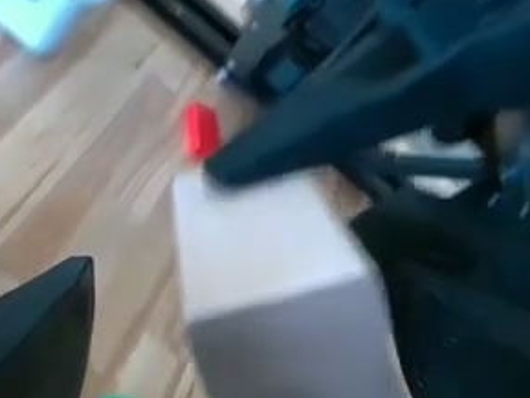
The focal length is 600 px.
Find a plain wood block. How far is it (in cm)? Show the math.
Pixel: (279, 309)
Edges: (184, 318), (382, 288)
Size in the image = √((382 - 184)² + (318 - 288)²) = 200 px
Actual size ≈ 3.0 cm
Depth = focal length · actual size / size in the image = 600 · 3.0 / 200 = 9.0 cm
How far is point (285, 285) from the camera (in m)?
0.090
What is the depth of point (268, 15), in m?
0.768
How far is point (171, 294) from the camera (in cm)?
49.6
